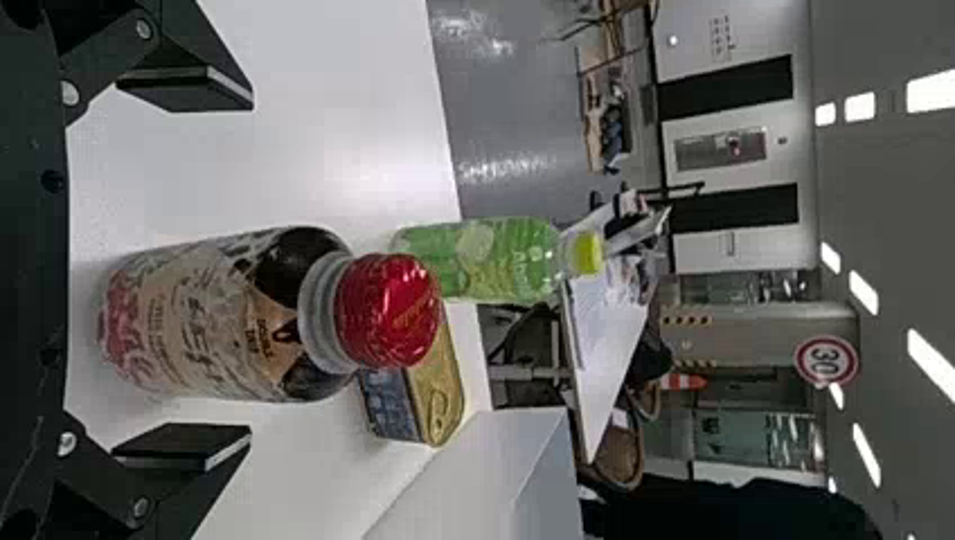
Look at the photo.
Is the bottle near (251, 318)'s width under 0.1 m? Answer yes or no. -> yes
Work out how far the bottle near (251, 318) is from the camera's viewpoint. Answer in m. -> Depth: 0.150 m.
